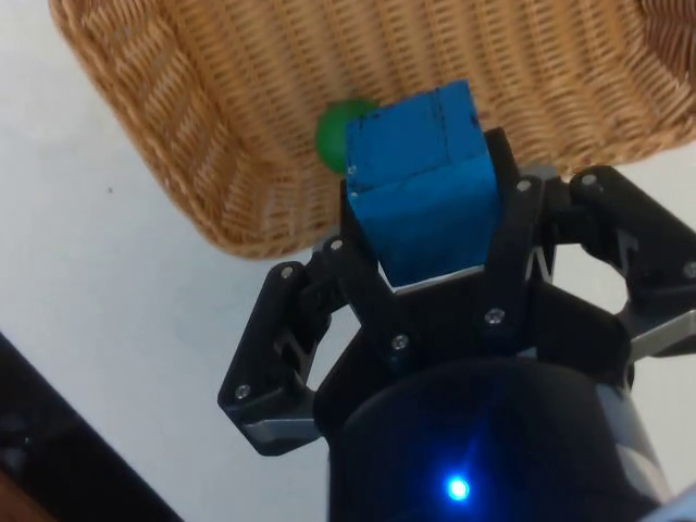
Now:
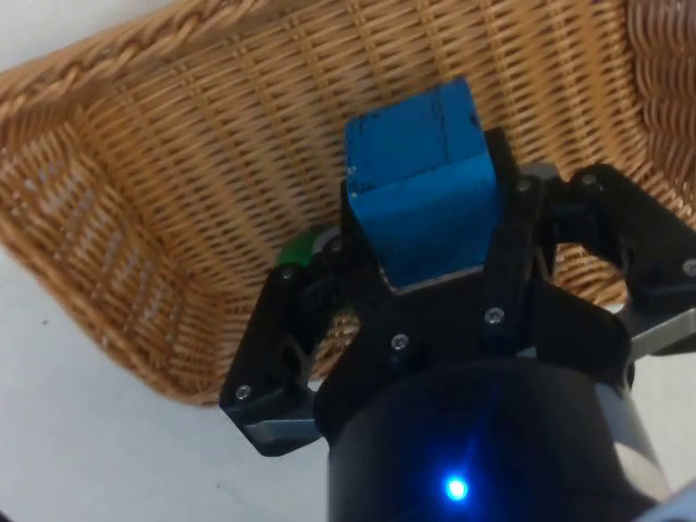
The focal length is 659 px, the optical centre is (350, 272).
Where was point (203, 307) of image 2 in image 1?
[250, 174]
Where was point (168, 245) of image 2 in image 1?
[223, 111]
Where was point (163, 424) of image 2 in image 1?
[204, 301]
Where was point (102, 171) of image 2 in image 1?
[173, 34]
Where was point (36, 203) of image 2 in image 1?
[121, 50]
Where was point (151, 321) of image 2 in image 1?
[208, 175]
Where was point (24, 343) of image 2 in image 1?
[88, 210]
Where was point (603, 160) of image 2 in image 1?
[607, 43]
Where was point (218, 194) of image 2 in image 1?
[270, 63]
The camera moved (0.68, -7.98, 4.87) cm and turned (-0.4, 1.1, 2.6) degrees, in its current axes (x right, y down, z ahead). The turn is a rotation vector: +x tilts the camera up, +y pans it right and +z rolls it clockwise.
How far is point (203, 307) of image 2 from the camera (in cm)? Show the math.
Match in image 1: (250, 174)
Lens distortion: small
With the camera's turn undone = (250, 174) rotated by (0.4, -1.1, -2.6) degrees = (232, 174)
Disparity in y = 174 - 307 = -133 px
Pixels from centre = 174 - 272 = -98 px
Depth = (focal length * move down - pixels from centre * move ahead) / disparity = (659 * (-7.98) - (-98) * 4.87) / (-133) = (-5258.82 - (-477.26)) / (-133) = -4781.56 / (-133) = 36.0 cm
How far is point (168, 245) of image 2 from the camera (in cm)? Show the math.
Match in image 1: (223, 111)
Lens distortion: small
With the camera's turn undone = (223, 111) rotated by (0.4, -1.1, -2.6) degrees = (202, 112)
Disparity in y = 112 - 245 = -133 px
Pixels from centre = 112 - 272 = -160 px
Depth = (focal length * move down - pixels from centre * move ahead) / disparity = (659 * (-7.98) - (-160) * 4.87) / (-133) = (-5258.82 - (-779.2)) / (-133) = -4479.62 / (-133) = 33.7 cm
